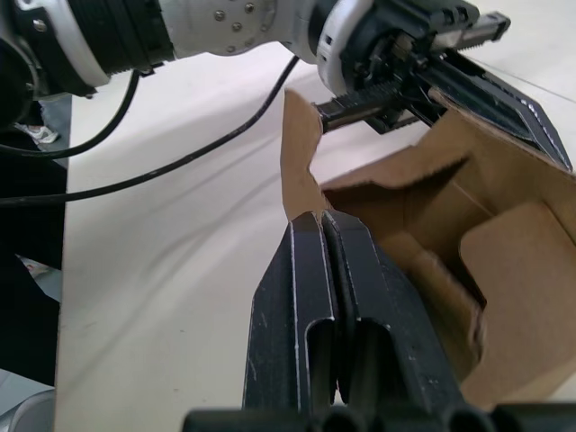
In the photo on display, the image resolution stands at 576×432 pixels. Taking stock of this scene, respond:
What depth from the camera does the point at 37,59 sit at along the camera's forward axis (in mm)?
173

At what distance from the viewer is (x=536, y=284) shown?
88 mm

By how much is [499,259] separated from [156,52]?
0.184m

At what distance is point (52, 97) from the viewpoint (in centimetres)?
19.4

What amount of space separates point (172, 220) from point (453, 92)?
0.206 metres

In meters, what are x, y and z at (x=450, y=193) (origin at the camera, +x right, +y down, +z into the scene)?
(0.061, -0.007, 0.128)

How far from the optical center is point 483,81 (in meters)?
0.141

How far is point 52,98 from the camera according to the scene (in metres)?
0.196

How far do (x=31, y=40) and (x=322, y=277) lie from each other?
7.39 inches

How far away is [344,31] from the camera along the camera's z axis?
6.28 inches

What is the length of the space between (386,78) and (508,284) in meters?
0.111

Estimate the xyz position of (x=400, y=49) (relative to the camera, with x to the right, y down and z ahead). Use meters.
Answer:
(0.052, -0.072, 0.155)

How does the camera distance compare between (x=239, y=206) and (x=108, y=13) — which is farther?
(x=239, y=206)

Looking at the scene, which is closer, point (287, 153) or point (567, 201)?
point (567, 201)

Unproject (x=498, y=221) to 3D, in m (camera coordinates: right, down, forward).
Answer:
(0.060, 0.003, 0.098)

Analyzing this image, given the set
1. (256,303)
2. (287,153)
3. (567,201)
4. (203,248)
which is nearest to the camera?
(256,303)

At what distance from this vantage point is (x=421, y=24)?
14.3cm

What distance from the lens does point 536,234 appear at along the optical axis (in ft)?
0.307

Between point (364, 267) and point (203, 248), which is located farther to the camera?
point (203, 248)

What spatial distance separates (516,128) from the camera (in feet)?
0.410

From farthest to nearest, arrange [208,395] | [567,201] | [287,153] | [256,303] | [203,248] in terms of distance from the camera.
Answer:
[203,248] → [208,395] → [287,153] → [567,201] → [256,303]

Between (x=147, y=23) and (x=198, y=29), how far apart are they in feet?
0.082
